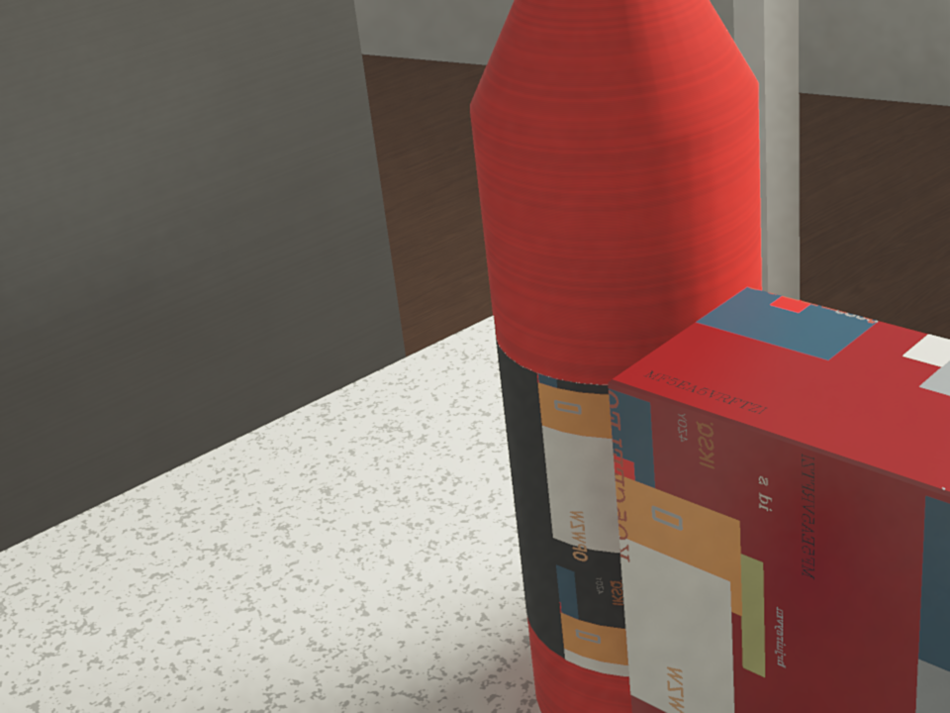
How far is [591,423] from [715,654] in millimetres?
94

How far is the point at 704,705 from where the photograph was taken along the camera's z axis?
409 millimetres

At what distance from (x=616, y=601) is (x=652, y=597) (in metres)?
0.09

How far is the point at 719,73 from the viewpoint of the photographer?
16.91 inches

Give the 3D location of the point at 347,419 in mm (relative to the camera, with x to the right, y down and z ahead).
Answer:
(-65, 32, 765)

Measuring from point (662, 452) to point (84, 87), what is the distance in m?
0.55

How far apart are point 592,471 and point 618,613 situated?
56 millimetres

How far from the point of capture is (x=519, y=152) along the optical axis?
43.2 cm

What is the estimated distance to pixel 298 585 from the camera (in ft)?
2.11

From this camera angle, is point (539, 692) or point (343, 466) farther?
point (343, 466)

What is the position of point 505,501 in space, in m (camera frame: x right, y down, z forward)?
(0.014, 0.066, 0.684)

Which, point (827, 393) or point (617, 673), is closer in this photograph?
point (827, 393)

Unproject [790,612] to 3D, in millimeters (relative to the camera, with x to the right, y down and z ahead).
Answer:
(78, 63, 371)

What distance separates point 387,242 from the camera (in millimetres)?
1002

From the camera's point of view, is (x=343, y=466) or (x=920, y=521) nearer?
(x=920, y=521)

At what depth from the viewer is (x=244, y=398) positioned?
3.166 feet

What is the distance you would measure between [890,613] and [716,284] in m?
0.13

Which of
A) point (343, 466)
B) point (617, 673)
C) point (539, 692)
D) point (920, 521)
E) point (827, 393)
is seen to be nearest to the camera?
point (920, 521)

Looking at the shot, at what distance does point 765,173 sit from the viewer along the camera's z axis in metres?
2.44

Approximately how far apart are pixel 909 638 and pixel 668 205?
144 millimetres

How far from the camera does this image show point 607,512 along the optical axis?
0.48 metres

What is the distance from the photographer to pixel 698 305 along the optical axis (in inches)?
17.61

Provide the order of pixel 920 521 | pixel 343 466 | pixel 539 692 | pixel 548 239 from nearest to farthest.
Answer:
pixel 920 521
pixel 548 239
pixel 539 692
pixel 343 466
